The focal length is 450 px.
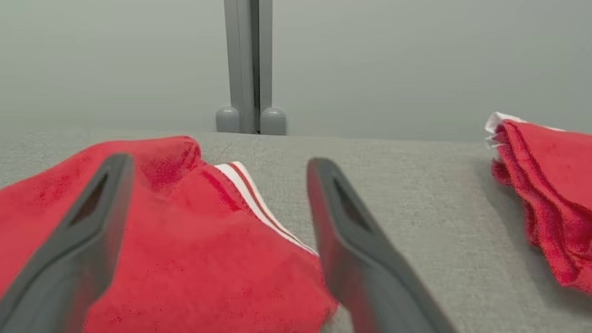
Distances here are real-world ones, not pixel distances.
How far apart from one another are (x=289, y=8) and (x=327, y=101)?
0.479ft

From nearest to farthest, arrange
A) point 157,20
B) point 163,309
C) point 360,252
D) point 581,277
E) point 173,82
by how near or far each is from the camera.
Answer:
1. point 360,252
2. point 163,309
3. point 581,277
4. point 157,20
5. point 173,82

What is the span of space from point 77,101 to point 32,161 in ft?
1.21

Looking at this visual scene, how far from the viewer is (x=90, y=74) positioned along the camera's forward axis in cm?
63.9

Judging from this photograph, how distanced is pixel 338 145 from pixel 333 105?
0.908ft

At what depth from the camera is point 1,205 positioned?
179 mm

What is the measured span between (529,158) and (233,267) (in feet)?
0.68

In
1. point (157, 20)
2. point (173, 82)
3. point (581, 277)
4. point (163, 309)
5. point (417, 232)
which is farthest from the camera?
point (173, 82)

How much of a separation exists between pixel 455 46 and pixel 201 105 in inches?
14.18

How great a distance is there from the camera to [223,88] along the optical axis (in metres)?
0.65

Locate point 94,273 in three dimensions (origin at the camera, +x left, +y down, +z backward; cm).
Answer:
(3.7, 2.0, -7.7)

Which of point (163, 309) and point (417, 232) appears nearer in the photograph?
point (163, 309)

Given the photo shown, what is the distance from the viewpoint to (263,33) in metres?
0.60

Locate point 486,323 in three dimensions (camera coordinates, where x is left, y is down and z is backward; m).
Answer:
(-0.090, 0.075, -0.231)

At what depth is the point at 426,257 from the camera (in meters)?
0.27

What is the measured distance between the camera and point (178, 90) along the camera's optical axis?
2.128 feet

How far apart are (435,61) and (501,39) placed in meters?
0.08

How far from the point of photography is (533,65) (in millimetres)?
609

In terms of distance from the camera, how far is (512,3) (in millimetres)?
567

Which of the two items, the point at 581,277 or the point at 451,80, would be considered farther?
the point at 451,80

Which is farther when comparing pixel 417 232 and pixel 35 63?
pixel 35 63

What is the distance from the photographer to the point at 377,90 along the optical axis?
638 millimetres

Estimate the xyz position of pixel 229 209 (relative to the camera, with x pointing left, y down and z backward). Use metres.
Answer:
(0.036, 0.023, -0.236)
